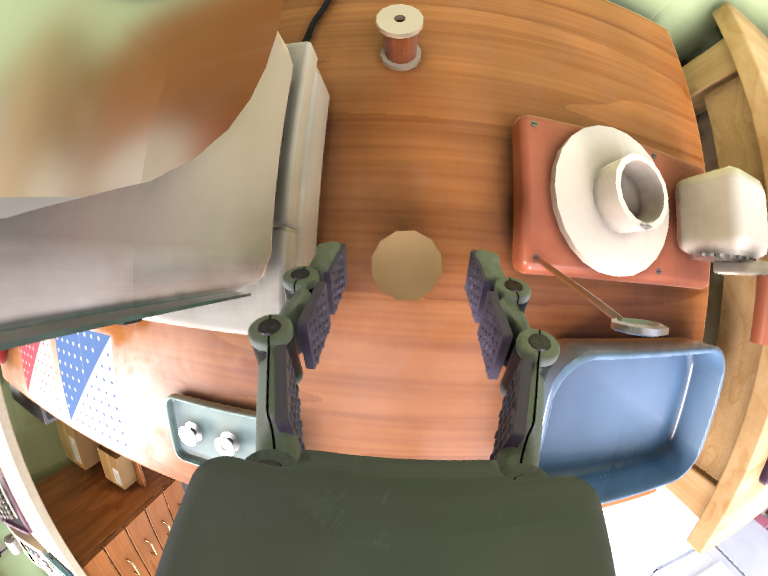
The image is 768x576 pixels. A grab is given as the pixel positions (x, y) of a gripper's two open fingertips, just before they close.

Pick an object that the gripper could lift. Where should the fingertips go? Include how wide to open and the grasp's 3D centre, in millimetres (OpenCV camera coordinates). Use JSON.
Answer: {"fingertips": [[391, 218], [420, 313]], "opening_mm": 51, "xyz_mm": [11, -11, 162]}

